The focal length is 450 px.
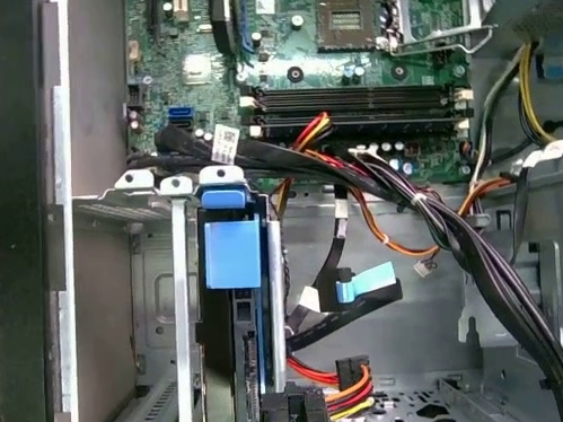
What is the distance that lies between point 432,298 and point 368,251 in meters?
0.06

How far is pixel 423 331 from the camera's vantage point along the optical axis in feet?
1.08

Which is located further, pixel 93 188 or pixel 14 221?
pixel 93 188

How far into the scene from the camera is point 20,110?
158 millimetres

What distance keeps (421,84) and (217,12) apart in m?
0.15

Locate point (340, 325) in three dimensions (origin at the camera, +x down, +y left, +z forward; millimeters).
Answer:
(55, -28, 214)

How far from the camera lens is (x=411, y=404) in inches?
11.40

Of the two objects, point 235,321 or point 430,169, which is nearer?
point 235,321

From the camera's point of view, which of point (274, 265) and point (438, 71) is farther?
point (438, 71)

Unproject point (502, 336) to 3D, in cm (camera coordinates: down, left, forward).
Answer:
(7.7, -13.5, 27.3)

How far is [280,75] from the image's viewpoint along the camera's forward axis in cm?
32.4

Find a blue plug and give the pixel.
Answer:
(364,287)

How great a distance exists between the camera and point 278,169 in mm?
252

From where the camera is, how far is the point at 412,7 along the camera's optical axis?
1.083 ft

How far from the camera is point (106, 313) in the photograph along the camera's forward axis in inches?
10.16

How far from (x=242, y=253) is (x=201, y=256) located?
0.052 feet

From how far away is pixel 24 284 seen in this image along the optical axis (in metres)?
0.15

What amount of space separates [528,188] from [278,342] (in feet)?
0.56
